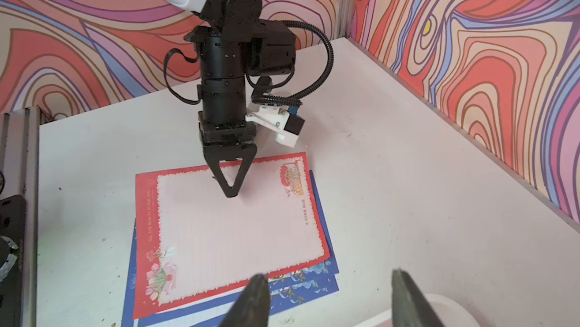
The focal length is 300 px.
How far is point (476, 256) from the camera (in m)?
0.449
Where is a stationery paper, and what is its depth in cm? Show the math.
Position in the image: (207, 238)
Opposite edges: (202, 166), (232, 289)
Size in the image = √((232 - 202)² + (289 - 166)²) = 127 px
True size ≈ 19.8 cm
Distance = focal length · true size / size in the image = 300 · 19.8 / 127 = 46.8 cm
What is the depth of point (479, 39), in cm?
59.1
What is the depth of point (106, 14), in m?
0.563
